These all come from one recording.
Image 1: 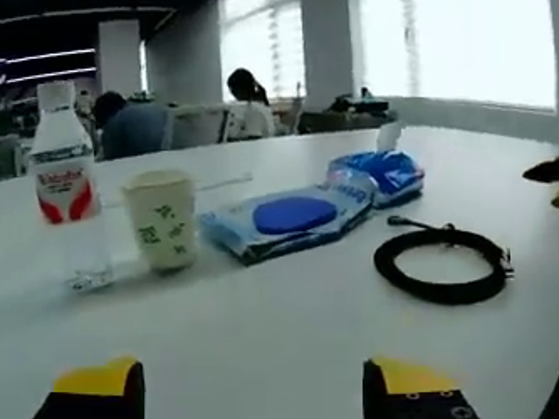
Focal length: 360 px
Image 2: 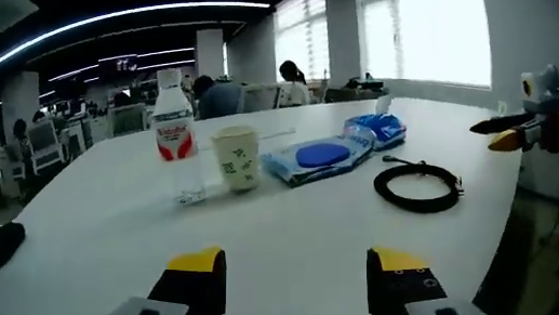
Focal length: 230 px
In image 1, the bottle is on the left.
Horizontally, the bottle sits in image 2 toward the left.
